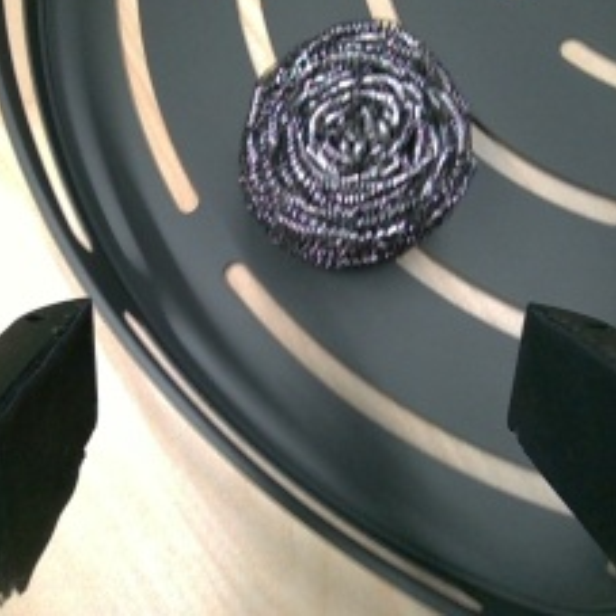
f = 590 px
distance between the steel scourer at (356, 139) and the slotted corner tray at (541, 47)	8.2 cm
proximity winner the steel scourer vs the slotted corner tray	the steel scourer
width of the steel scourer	5.6 cm
